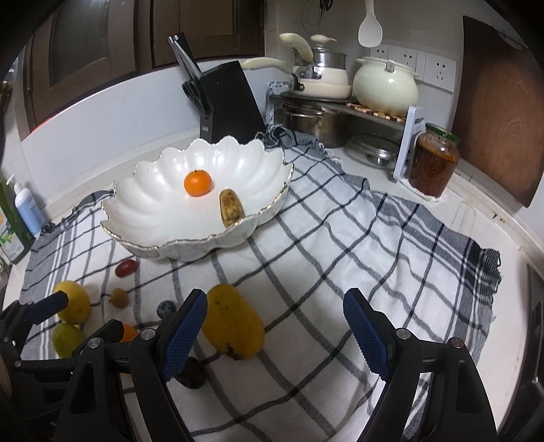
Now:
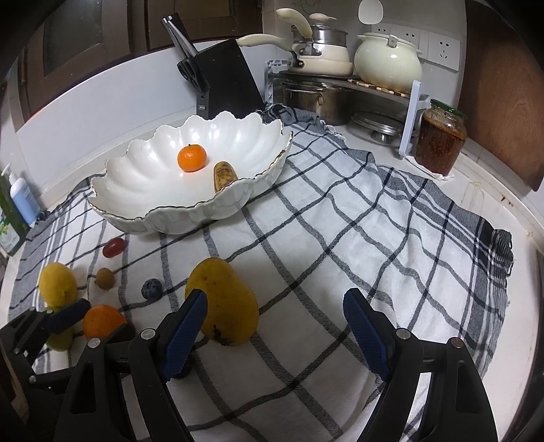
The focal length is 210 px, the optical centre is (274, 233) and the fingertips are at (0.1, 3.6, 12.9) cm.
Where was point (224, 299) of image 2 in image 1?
[234, 321]
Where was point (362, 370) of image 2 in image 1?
[352, 379]
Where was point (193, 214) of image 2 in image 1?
[205, 245]
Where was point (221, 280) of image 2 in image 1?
[232, 305]
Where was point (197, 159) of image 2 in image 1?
[202, 185]
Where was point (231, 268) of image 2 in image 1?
[239, 293]
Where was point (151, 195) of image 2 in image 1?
[158, 217]
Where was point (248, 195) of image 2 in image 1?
[254, 227]
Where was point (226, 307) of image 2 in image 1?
[237, 327]
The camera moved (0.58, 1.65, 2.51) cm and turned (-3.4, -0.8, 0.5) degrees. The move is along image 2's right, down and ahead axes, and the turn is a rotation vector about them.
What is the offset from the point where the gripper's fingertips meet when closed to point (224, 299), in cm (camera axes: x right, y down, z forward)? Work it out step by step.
Match in image 1: (234, 321)
Lens distortion: small
Without the rotation = (234, 321) rotated by (3.4, 0.8, -0.5) degrees = (239, 307)
Shift in x = 239 - 224 = 15 px
Pixels from centre = 239 - 274 = -35 px
Depth = (focal length * move right - pixels from centre * move ahead) / shift = (210 * 0.58 - (-35) * 2.51) / 15 = (121.8 - (-87.85)) / 15 = 209.65 / 15 = 14.0 cm
Right of the camera: about -3.6 cm
Down from the camera: about 4.7 cm
Offset = (right, down, depth) - fingertips = (-3.6, 4.7, 14.0) - (0.1, 3.6, 12.9) = (-3.7, 1.1, 1.1) cm
Is that point where the fingertips would close? maybe
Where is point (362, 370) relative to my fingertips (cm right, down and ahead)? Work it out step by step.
Match in image 1: (352, 379)
Lens distortion: too large to triangulate
Estimated depth: about 12.3 cm
Right of the camera: about 6.5 cm
Down from the camera: about 10.2 cm
Offset = (right, down, depth) - fingertips = (6.5, 10.2, 12.3) - (0.1, 3.6, 12.9) = (6.4, 6.6, -0.6) cm
Is that point where the fingertips would close? no
